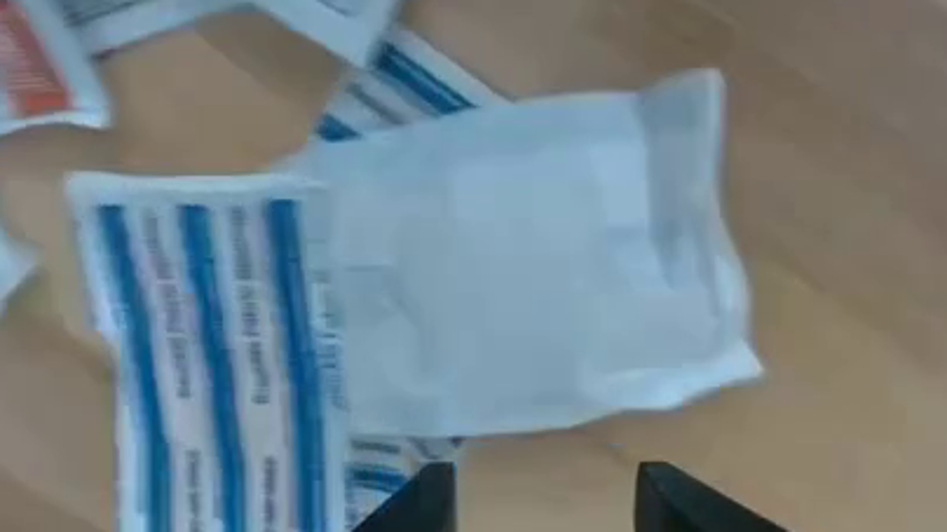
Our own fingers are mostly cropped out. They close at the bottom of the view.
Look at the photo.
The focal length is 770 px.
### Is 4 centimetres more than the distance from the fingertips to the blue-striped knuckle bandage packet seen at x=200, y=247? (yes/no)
no

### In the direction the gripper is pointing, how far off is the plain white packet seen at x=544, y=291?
Still 3.6 centimetres.

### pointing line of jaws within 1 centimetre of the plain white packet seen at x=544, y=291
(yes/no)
no

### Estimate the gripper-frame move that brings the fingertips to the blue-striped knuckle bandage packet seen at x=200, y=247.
Move the gripper 6.7 centimetres to the left, 2.7 centimetres up and 5.1 centimetres forward.

